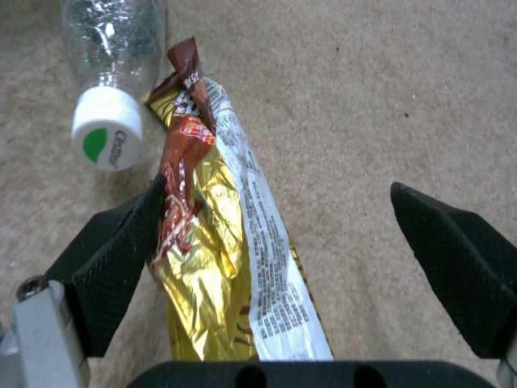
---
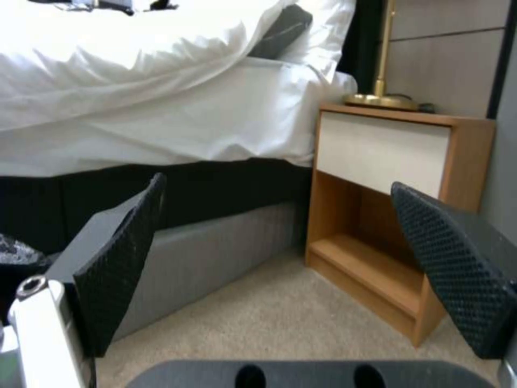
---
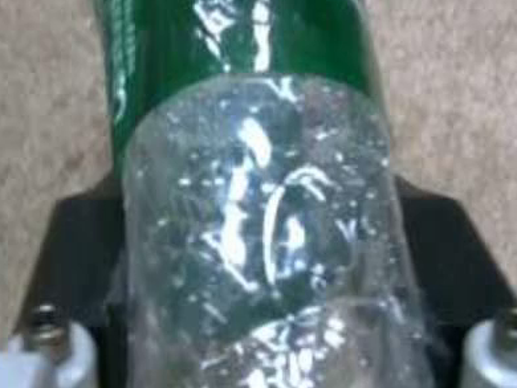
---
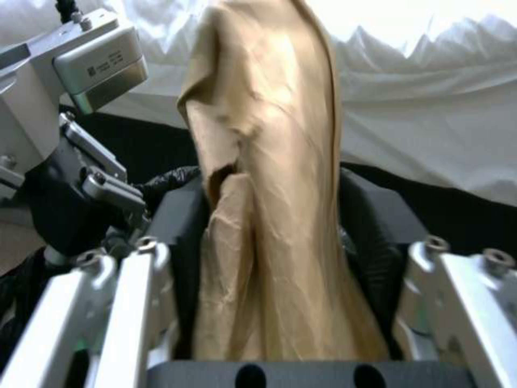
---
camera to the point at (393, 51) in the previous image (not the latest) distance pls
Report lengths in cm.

21.6 cm

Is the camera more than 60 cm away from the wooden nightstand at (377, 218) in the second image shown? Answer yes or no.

yes

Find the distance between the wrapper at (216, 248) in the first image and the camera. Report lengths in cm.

12.0 cm

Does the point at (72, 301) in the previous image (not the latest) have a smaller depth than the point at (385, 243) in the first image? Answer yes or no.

yes

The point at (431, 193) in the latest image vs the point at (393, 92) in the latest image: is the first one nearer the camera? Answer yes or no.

no

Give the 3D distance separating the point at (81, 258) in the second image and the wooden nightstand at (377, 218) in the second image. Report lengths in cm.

108.8 cm

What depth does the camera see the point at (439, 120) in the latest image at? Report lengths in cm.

46.6 cm

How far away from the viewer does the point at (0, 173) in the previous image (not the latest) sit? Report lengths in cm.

17.4 cm

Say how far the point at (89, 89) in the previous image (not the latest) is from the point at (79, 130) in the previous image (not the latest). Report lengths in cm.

1.3 cm

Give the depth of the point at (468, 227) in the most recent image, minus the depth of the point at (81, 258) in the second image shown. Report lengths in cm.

46.2 cm

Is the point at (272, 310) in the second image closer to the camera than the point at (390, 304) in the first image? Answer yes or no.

no

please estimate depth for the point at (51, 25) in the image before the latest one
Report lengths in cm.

20.2 cm

